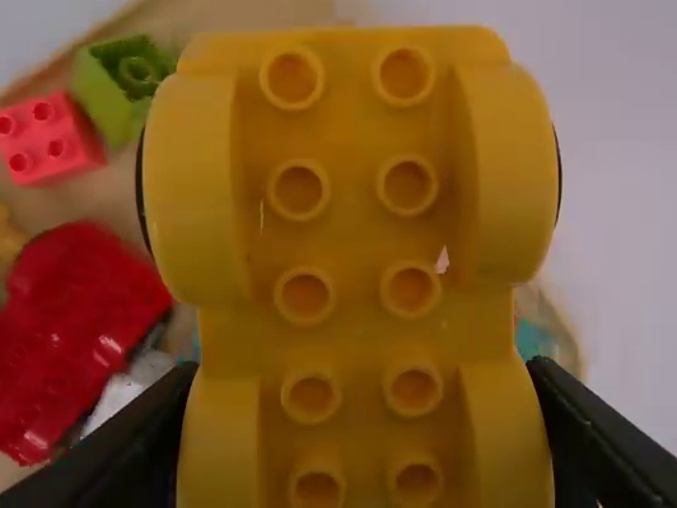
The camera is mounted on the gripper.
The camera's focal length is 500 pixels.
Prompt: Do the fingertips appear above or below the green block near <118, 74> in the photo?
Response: below

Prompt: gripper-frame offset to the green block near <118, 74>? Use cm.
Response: left by 10.2 centimetres, up by 3.2 centimetres and forward by 13.6 centimetres

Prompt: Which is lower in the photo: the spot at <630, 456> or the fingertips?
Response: the spot at <630, 456>

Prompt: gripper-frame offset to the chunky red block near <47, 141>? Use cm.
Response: left by 13.3 centimetres, up by 0.7 centimetres and forward by 12.5 centimetres

